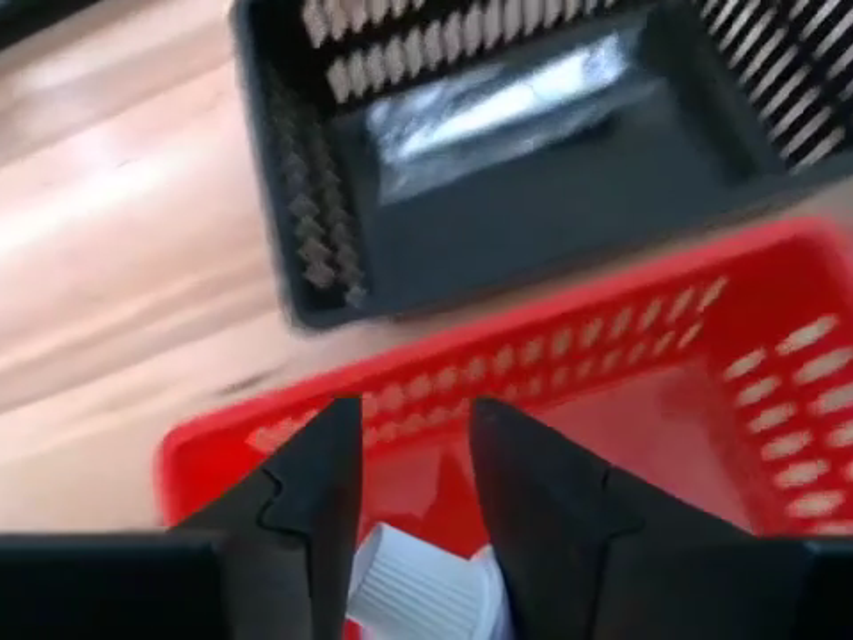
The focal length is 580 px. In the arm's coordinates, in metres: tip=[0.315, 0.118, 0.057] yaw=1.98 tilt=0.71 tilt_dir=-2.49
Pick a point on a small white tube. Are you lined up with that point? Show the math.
Small white tube: pixel (407, 578)
Where the gripper would land, going straight down: (449, 463)
Gap right in the image ~ 0.000 m
Gap up in the image ~ -0.025 m
Image right, in the arm's axes = (cos(yaw), sin(yaw)) = (cos(1.98), sin(1.98)) = (-0.398, 0.917)
Image up, in the arm's axes = (-sin(yaw), cos(yaw)) = (-0.917, -0.398)
Move = gap right * image right + gap up * image up = 0.000 * (-0.398, 0.917) + (-0.025) * (-0.917, -0.398) = (0.023, 0.010) m
New position = tip + move = (0.315, 0.118) + (0.023, 0.010) = (0.338, 0.128) m
Distance to move = sqrt(0.023**2 + 0.010**2) = 0.025 m
Lined up (within 0.02 m)? 0.025 >= 0.02, so no
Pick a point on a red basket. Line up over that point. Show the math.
Red basket: pixel (718, 392)
Where the gripper would land, going straight down: (449, 463)
Gap right in the image ~ 0.077 m
Gap up in the image ~ 0.017 m
Image right, in the arm's axes = (cos(yaw), sin(yaw)) = (cos(1.98), sin(1.98)) = (-0.398, 0.917)
Image up, in the arm's axes = (-sin(yaw), cos(yaw)) = (-0.917, -0.398)
Move = gap right * image right + gap up * image up = 0.077 * (-0.398, 0.917) + 0.017 * (-0.917, -0.398) = (-0.046, 0.064) m
New position = tip + move = (0.315, 0.118) + (-0.046, 0.064) = (0.269, 0.182) m
Distance to move = sqrt((-0.046)**2 + 0.064**2) = 0.079 m
Lined up before the move (within 0.02 m)? 0.079 >= 0.02, so no
